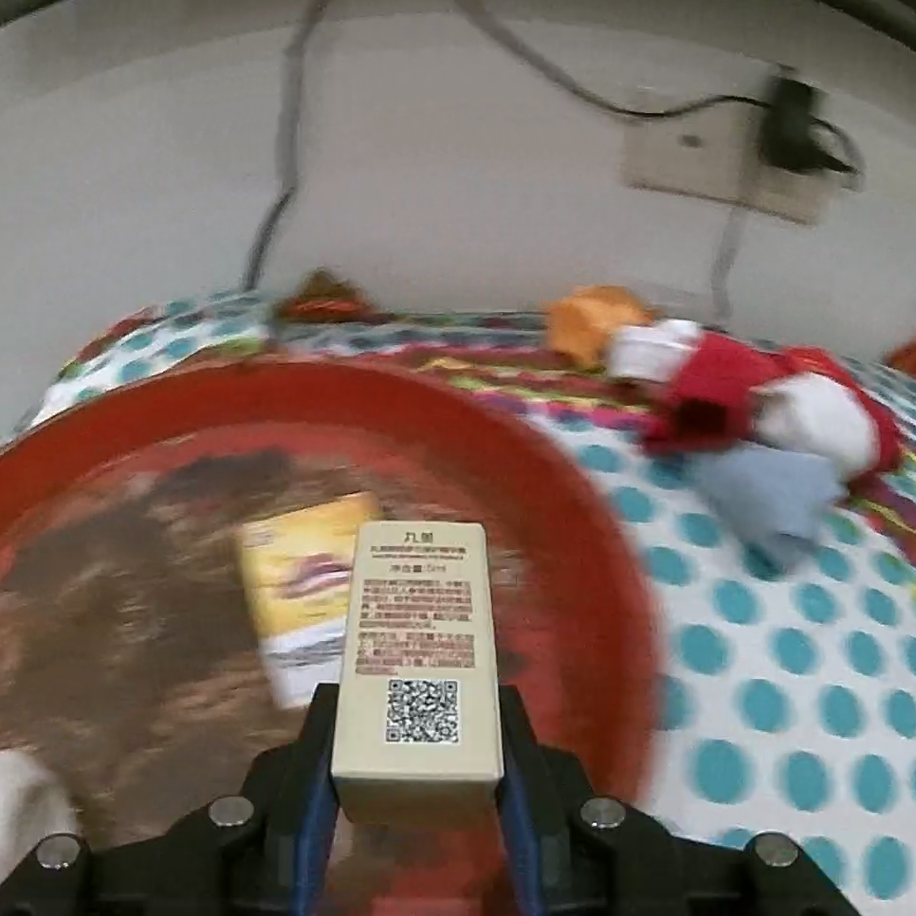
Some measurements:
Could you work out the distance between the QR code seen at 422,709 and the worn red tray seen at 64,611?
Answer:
~19.8 cm
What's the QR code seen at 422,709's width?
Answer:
Somewhere near 1.3 cm.
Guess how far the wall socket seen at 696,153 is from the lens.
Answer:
Close to 31.7 cm.
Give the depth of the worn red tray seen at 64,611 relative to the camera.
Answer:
Looks like 22.2 cm.
